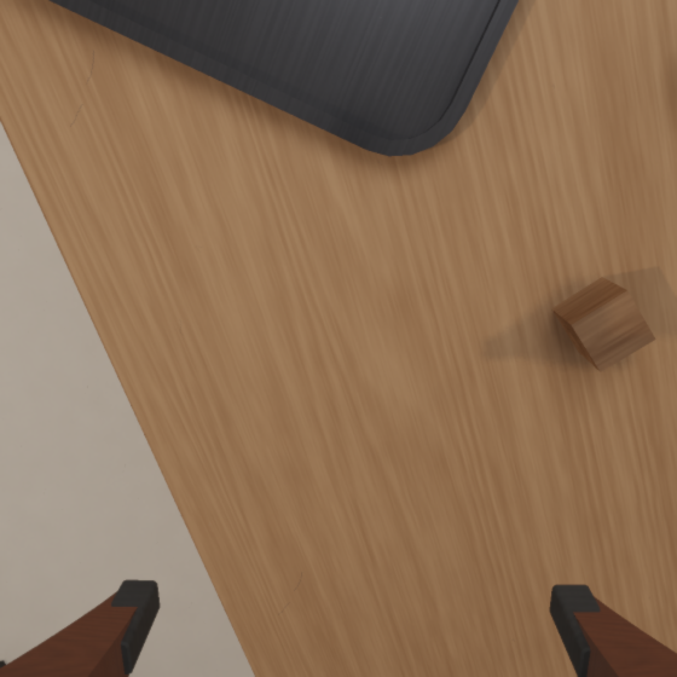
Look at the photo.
Input: How far is the block at (603, 323) from where the picture was taken? Round it.
Output: 24 cm
Input: Distance of point (328, 69) from the lens? Round it.
Output: 24 cm
Input: Would you say point (225, 574) lies more than 16 cm from where the camera is? Yes or no?
Output: Yes
Input: How far does the camera sit from point (663, 539)? Round it.
Output: 31 cm
Input: please estimate depth for point (579, 557)
Round it.
Output: 31 cm
